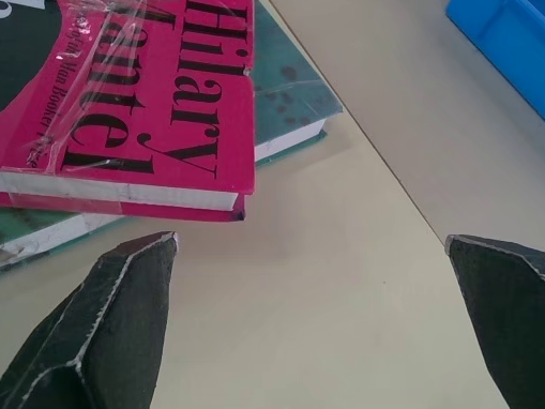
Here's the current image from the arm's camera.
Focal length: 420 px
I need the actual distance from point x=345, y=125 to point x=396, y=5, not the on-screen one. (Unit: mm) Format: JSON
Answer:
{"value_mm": 159}
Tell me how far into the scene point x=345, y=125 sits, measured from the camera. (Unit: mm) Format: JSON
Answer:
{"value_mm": 288}
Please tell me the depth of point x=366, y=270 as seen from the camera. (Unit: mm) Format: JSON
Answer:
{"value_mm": 242}
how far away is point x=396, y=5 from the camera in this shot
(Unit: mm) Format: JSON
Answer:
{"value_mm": 369}
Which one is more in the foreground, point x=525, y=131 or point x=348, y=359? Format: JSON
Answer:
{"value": "point x=348, y=359"}
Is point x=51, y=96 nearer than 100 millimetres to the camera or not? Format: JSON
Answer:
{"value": false}
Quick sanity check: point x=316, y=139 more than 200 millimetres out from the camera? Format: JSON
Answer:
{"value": true}
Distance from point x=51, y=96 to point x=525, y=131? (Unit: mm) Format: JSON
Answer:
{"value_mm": 338}
